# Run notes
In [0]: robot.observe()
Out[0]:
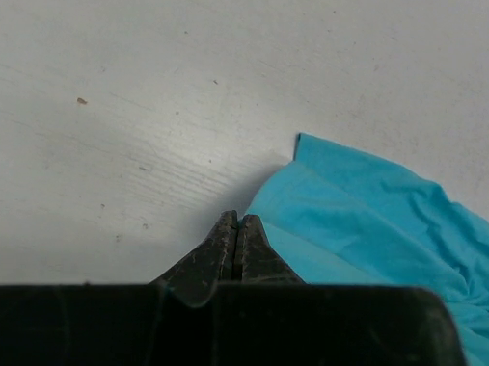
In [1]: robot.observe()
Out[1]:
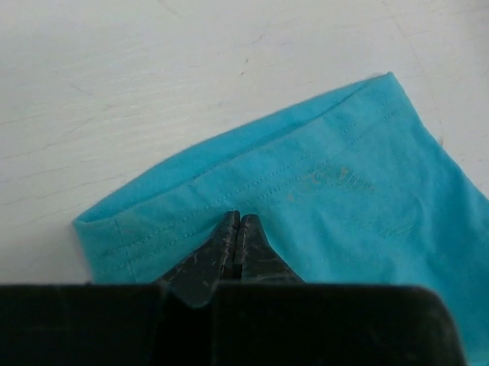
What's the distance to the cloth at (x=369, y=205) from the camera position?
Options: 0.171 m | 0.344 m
0.171 m
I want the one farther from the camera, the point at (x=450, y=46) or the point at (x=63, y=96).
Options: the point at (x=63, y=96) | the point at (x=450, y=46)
the point at (x=450, y=46)
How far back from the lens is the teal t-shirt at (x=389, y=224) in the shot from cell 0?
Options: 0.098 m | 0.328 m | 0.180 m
0.328 m
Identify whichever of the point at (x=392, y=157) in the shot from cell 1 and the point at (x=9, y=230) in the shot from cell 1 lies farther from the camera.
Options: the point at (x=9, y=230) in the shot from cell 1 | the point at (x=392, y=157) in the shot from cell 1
the point at (x=392, y=157) in the shot from cell 1
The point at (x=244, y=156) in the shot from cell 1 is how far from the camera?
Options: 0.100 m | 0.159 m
0.159 m
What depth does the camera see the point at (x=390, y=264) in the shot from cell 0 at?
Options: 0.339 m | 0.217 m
0.339 m
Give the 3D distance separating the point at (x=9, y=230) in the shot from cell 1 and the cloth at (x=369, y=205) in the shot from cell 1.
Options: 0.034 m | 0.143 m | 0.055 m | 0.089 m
0.143 m
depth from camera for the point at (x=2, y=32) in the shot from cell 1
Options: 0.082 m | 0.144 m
0.144 m
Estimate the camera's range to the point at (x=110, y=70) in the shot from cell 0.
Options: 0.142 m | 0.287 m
0.287 m
